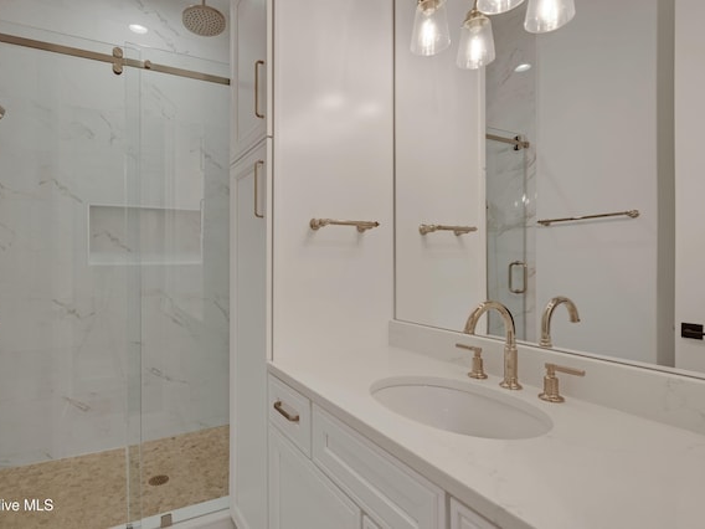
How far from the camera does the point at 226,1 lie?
7.73 feet

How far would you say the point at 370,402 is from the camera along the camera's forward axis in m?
0.87

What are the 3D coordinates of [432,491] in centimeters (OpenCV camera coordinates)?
(12, 35, 59)

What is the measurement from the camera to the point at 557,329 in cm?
98

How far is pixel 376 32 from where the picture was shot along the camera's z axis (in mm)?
1495

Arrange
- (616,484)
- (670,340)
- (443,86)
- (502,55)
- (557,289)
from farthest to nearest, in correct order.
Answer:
(443,86), (502,55), (557,289), (670,340), (616,484)

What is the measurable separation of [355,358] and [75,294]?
5.94ft

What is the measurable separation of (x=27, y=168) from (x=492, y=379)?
2531 millimetres

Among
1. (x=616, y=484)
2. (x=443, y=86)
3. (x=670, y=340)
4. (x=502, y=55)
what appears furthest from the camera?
(x=443, y=86)

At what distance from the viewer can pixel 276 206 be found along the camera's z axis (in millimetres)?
1271

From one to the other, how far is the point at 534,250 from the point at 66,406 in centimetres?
251

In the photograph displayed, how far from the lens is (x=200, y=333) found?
7.67 feet

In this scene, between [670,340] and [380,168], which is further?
[380,168]

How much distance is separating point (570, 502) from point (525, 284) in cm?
69

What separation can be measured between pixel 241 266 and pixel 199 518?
1.11m

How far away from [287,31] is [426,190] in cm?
75

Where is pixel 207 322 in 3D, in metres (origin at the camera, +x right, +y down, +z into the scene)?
(-0.91, 0.36, 2.35)

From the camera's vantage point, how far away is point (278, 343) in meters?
1.28

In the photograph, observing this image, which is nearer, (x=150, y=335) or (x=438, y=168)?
(x=438, y=168)

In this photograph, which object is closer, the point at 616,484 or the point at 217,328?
the point at 616,484

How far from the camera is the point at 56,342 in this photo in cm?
209

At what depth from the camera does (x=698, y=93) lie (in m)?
0.74

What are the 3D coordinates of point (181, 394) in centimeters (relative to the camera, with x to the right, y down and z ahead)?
(-104, 79, 227)
